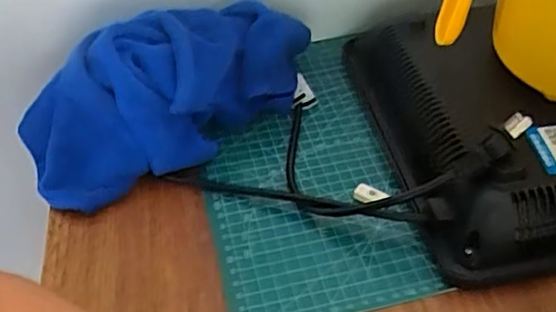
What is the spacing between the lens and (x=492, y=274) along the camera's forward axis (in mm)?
387

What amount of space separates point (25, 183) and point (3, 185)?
2.3cm

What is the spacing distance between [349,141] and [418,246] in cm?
11.5

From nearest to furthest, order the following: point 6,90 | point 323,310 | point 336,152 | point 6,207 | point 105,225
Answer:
point 323,310, point 105,225, point 336,152, point 6,90, point 6,207

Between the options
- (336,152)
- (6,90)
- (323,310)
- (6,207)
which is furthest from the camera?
(6,207)

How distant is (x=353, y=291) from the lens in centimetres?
38.6

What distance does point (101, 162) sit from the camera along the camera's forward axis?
0.450 metres

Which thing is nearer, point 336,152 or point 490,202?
point 490,202

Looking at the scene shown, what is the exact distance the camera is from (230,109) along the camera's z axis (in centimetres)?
49.3

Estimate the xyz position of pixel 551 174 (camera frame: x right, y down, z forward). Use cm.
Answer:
(17.6, 1.2, 38.8)

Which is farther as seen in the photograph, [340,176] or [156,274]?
[340,176]

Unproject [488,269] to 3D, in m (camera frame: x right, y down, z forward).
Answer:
(0.135, 0.073, 0.388)

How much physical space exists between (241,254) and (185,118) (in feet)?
0.382

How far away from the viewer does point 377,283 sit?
0.390 m

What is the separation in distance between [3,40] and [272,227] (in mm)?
278

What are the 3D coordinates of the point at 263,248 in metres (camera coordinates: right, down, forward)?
(-0.010, 0.063, 0.413)

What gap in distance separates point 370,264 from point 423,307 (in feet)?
0.145

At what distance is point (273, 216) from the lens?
1.422ft

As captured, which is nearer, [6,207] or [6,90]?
[6,90]

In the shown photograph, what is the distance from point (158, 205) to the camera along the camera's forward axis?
1.452 feet

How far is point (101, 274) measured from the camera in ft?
1.326

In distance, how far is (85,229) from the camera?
16.96 inches

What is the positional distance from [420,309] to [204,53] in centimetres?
24.5
